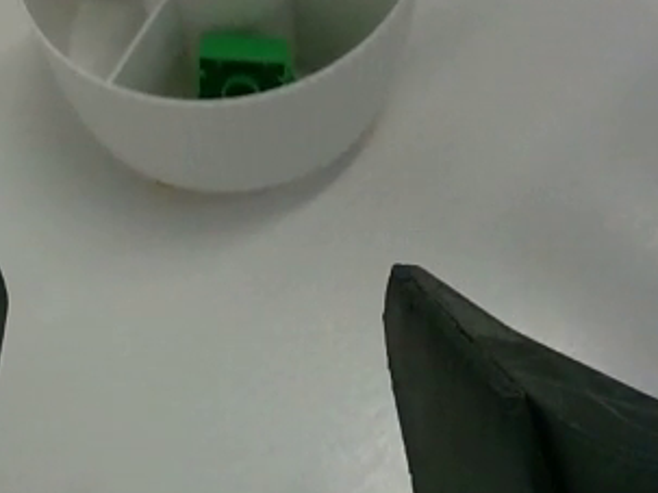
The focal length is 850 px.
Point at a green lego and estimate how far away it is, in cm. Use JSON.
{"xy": [239, 64], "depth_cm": 28.9}
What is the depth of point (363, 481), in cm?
30.6
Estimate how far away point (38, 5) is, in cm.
31.5
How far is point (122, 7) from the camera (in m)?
0.39
